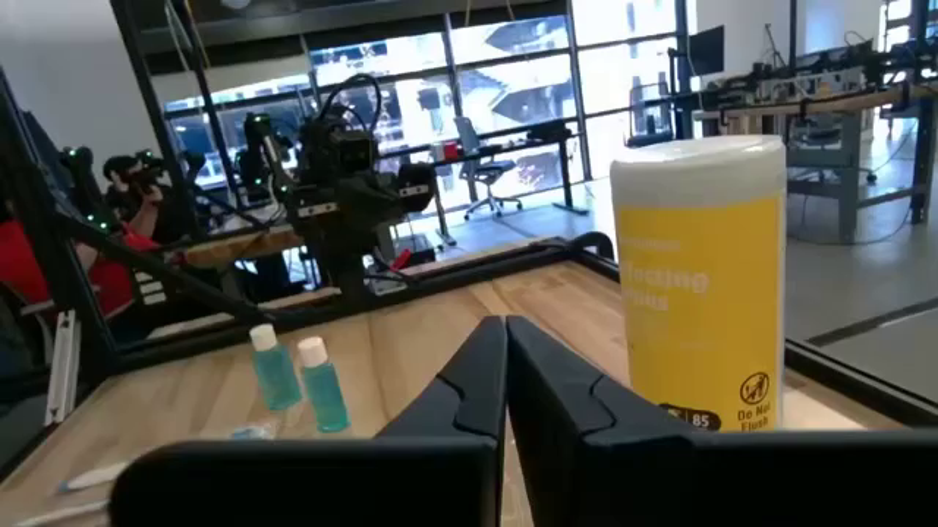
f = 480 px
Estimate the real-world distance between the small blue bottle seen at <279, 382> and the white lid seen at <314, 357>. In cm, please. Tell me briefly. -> Roughly 10.6 cm in a straight line.
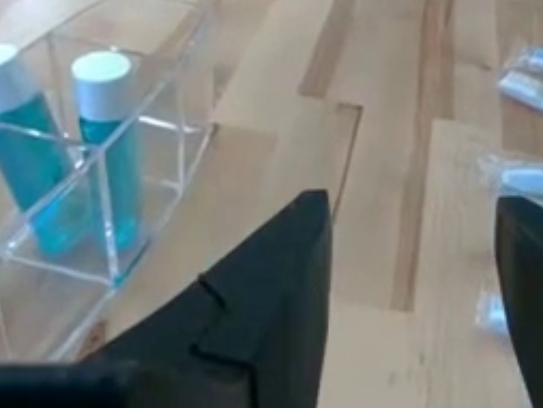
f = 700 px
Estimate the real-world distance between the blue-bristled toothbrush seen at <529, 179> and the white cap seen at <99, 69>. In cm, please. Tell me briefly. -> Roughly 23.8 cm in a straight line.
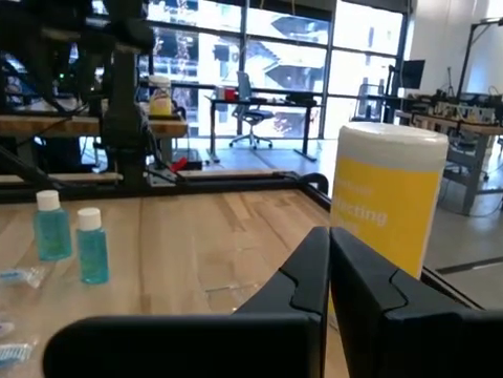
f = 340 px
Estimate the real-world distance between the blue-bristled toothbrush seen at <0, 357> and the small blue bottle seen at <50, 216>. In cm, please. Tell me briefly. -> Roughly 18.8 cm in a straight line.
